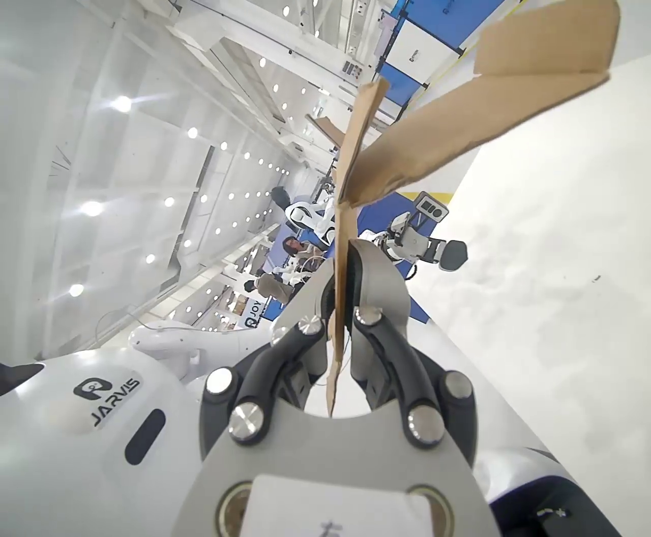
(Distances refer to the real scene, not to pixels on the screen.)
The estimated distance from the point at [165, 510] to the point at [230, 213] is 7.61 meters.
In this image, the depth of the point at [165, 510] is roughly 0.22 meters.
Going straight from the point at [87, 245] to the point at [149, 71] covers 2.97 meters.
